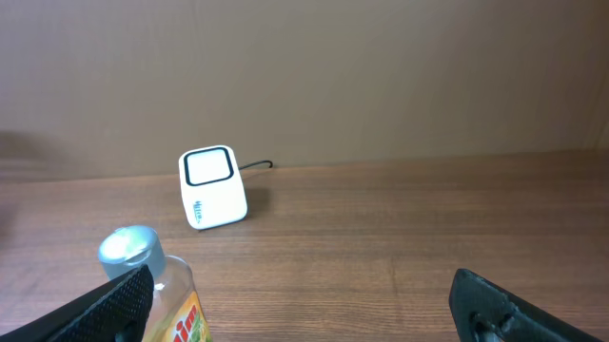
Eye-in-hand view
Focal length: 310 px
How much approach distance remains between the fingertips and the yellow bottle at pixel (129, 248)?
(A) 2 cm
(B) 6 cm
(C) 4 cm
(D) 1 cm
(B) 6 cm
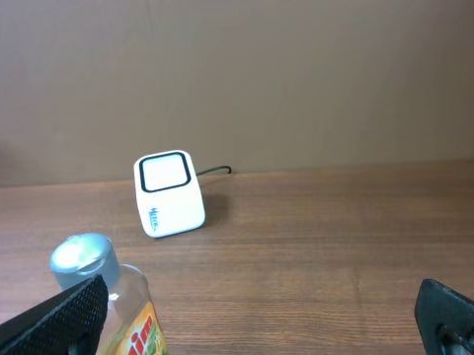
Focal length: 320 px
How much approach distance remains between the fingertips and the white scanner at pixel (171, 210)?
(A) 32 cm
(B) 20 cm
(A) 32 cm
